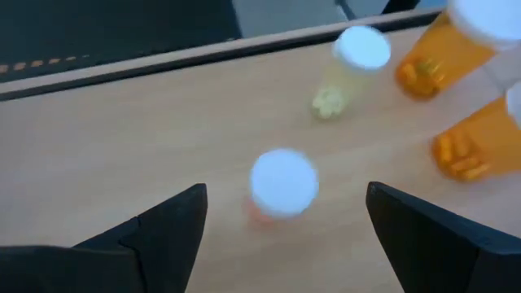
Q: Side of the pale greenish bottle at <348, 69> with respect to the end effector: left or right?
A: right
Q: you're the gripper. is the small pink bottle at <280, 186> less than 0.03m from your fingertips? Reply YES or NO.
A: YES.
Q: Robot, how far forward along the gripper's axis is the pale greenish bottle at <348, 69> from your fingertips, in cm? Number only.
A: 4.0
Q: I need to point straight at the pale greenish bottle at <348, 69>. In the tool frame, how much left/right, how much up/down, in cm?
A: right 3.2; up 4.8
